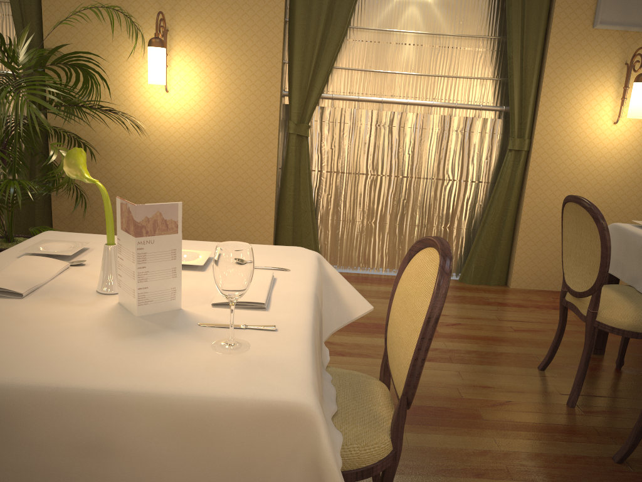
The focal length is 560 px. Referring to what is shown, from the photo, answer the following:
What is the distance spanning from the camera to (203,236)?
13.7 feet

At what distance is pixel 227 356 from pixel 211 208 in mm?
3060

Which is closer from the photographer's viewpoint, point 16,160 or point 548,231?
point 16,160

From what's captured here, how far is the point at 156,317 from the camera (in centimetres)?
134

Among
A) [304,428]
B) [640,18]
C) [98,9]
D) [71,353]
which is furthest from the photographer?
[640,18]

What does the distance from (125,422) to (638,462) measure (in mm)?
2057

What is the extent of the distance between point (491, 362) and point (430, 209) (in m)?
1.62

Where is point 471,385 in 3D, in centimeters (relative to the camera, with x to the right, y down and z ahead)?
(73, 70, 271)

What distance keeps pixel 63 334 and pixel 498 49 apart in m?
3.78

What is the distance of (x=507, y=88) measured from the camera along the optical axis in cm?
415

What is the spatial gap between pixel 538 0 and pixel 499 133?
3.05ft

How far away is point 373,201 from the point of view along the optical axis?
4.30 metres

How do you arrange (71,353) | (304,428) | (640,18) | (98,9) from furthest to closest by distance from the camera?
(640,18) → (98,9) → (71,353) → (304,428)

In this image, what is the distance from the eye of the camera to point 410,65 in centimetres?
411

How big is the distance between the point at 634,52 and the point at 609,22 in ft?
0.89

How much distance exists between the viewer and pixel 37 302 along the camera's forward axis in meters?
1.38

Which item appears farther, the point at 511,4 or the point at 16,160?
the point at 511,4

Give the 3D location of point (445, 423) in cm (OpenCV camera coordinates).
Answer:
(53, 78, 236)

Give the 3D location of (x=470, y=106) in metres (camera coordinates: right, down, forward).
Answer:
(1.11, -1.00, 4.11)

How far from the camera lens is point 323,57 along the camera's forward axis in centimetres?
390

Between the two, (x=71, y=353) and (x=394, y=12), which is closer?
(x=71, y=353)

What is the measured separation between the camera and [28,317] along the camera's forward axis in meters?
1.29

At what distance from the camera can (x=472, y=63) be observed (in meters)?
4.11
